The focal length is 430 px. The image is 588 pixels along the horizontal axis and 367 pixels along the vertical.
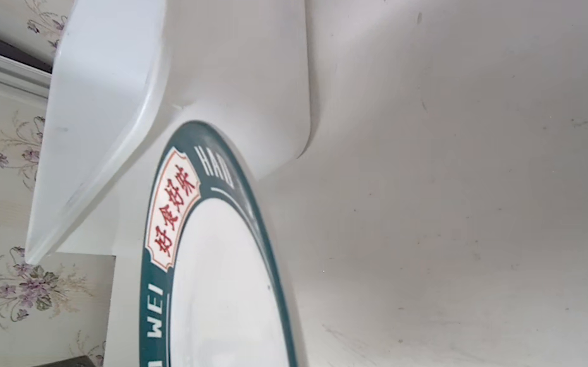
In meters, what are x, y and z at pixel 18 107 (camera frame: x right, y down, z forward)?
(-0.477, -0.118, 0.767)

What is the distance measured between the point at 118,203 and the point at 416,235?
27.9 cm

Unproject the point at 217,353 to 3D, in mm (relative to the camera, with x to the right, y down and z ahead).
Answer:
(-32, 67, 173)

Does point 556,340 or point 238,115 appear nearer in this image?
point 556,340

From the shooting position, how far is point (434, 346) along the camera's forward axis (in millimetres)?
236

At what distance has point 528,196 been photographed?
0.715ft

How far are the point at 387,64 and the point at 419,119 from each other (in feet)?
0.184

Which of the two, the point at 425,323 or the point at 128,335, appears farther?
the point at 128,335

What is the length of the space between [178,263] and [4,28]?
0.734 m

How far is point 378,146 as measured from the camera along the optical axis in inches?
12.20

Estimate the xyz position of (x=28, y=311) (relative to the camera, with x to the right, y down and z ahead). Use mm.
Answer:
(-437, 199, 694)

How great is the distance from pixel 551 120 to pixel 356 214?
13.5 centimetres

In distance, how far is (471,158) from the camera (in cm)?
24.9

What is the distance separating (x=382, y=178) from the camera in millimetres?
298

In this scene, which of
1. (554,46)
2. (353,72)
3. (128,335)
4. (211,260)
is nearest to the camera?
(211,260)

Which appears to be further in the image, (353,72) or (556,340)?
(353,72)

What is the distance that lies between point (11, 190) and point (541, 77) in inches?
30.96

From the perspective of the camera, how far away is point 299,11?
1.293ft

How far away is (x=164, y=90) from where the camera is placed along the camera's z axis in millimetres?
264

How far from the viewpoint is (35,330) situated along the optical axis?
69.2cm

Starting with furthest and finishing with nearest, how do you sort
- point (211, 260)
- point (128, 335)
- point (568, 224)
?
point (128, 335)
point (568, 224)
point (211, 260)

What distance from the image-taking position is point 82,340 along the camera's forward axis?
73.0 centimetres

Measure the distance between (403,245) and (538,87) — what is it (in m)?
0.111
